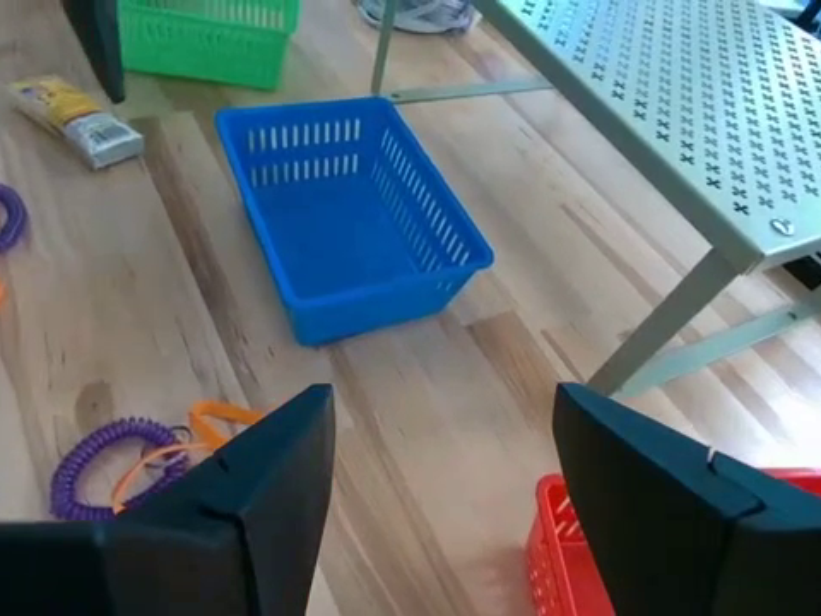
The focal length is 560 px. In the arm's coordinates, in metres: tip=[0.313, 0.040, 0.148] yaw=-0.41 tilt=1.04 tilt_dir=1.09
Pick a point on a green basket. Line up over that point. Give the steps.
Green basket: at (199, 40)
Spot straight below the gripper: (380, 589)
Error right in the picture ≈ -0.153 m
Error up in the picture ≈ 0.361 m
Picture right, in the arm's axes = (cos(yaw), sin(yaw)) = (cos(-0.41), sin(-0.41)) = (0.917, -0.399)
Picture up, in the arm's axes = (-sin(yaw), cos(yaw)) = (0.399, 0.917)
Move = error right * picture right + error up * picture up = -0.153 * (0.917, -0.399) + 0.361 * (0.399, 0.917) = (0.004, 0.392) m
Target = tip + move = (0.313, 0.040) + (0.004, 0.392) = (0.317, 0.432) m
Length of the move = sqrt(0.004^2 + 0.392^2) = 0.392 m
Already lined up (within 0.02 m)? 0.392 >= 0.02, so no
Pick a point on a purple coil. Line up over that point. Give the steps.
Purple coil: at (142, 428)
Spot straight below the gripper: (380, 589)
Error right in the picture ≈ -0.112 m
Error up in the picture ≈ 0.060 m
Picture right, in the arm's axes = (cos(yaw), sin(yaw)) = (cos(-0.41), sin(-0.41)) = (0.917, -0.399)
Picture up, in the arm's axes = (-sin(yaw), cos(yaw)) = (0.399, 0.917)
Move = error right * picture right + error up * picture up = -0.112 * (0.917, -0.399) + 0.060 * (0.399, 0.917) = (-0.079, 0.100) m
Target = tip + move = (0.313, 0.040) + (-0.079, 0.100) = (0.234, 0.140) m
Length of the move = sqrt((-0.079)^2 + 0.100^2) = 0.127 m
Already lined up (within 0.02 m)? 0.127 >= 0.02, so no
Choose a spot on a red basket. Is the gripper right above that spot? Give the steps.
Red basket: at (565, 579)
Spot straight below the gripper: (380, 589)
Error right in the picture ≈ 0.063 m
Error up in the picture ≈ -0.005 m
Picture right, in the arm's axes = (cos(yaw), sin(yaw)) = (cos(-0.41), sin(-0.41)) = (0.917, -0.399)
Picture up, in the arm's axes = (-sin(yaw), cos(yaw)) = (0.399, 0.917)
Move = error right * picture right + error up * picture up = 0.063 * (0.917, -0.399) + (-0.005) * (0.399, 0.917) = (0.056, -0.030) m
Target = tip + move = (0.313, 0.040) + (0.056, -0.030) = (0.369, 0.010) m
Length of the move = sqrt(0.056^2 + (-0.030)^2) = 0.064 m
Lined up (within 0.02 m)? 0.064 >= 0.02, so no
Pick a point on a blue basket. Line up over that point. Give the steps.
Blue basket: at (375, 245)
Spot straight below the gripper: (380, 589)
Error right in the picture ≈ -0.009 m
Error up in the picture ≈ 0.202 m
Picture right, in the arm's axes = (cos(yaw), sin(yaw)) = (cos(-0.41), sin(-0.41)) = (0.917, -0.399)
Picture up, in the arm's axes = (-sin(yaw), cos(yaw)) = (0.399, 0.917)
Move = error right * picture right + error up * picture up = -0.009 * (0.917, -0.399) + 0.202 * (0.399, 0.917) = (0.072, 0.189) m
Target = tip + move = (0.313, 0.040) + (0.072, 0.189) = (0.385, 0.229) m
Length of the move = sqrt(0.072^2 + 0.189^2) = 0.202 m
Already lined up (within 0.02 m)? 0.202 >= 0.02, so no
